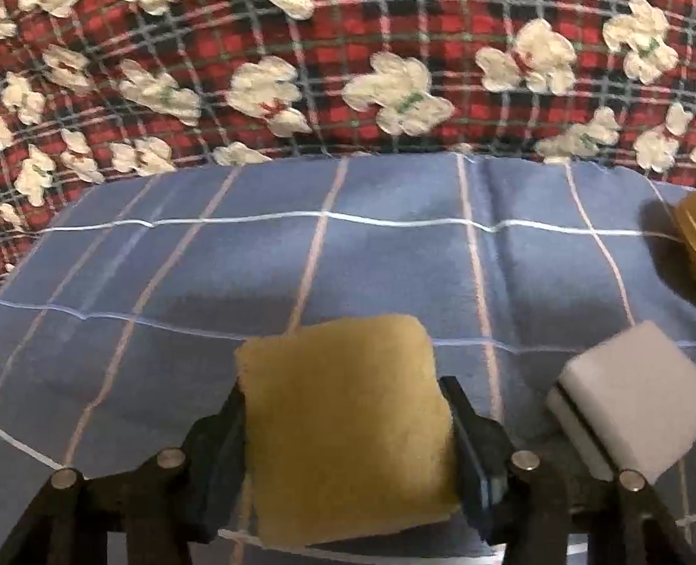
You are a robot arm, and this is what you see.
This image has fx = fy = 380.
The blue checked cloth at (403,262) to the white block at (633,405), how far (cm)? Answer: 13.7 centimeters
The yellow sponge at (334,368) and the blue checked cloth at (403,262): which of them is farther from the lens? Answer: The blue checked cloth
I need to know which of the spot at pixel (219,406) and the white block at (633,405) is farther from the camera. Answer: The spot at pixel (219,406)
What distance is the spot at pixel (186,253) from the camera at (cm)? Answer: 22.9 centimeters
